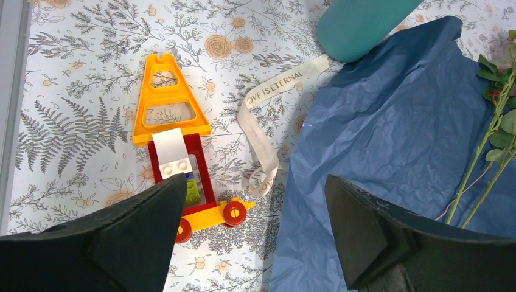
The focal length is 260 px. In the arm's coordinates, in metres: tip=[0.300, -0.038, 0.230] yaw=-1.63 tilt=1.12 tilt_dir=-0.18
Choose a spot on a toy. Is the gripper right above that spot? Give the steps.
Toy: at (174, 145)
Spot straight below the gripper: (219, 198)
Error right in the image: about -0.057 m
Error up in the image: about 0.055 m
Image right, in the arm's axes = (cos(yaw), sin(yaw)) = (cos(-1.63), sin(-1.63)) = (-0.059, -0.998)
Image up, in the arm's axes = (-sin(yaw), cos(yaw)) = (0.998, -0.059)
Move = error right * image right + error up * image up = -0.057 * (-0.059, -0.998) + 0.055 * (0.998, -0.059) = (0.058, 0.054) m
Target = tip + move = (0.300, -0.038) + (0.058, 0.054) = (0.358, 0.016) m
Length of the move = sqrt(0.058^2 + 0.054^2) = 0.079 m
Lined up (within 0.02 m)? 0.079 >= 0.02, so no
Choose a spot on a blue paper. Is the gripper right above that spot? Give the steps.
Blue paper: at (398, 118)
Spot straight below the gripper: (219, 198)
Error right in the image: about 0.280 m
Error up in the image: about 0.127 m
Image right, in the arm's axes = (cos(yaw), sin(yaw)) = (cos(-1.63), sin(-1.63)) = (-0.059, -0.998)
Image up, in the arm's axes = (-sin(yaw), cos(yaw)) = (0.998, -0.059)
Move = error right * image right + error up * image up = 0.280 * (-0.059, -0.998) + 0.127 * (0.998, -0.059) = (0.110, -0.287) m
Target = tip + move = (0.300, -0.038) + (0.110, -0.287) = (0.410, -0.325) m
Length of the move = sqrt(0.110^2 + (-0.287)^2) = 0.307 m
Lined up (within 0.02 m)? 0.307 >= 0.02, so no
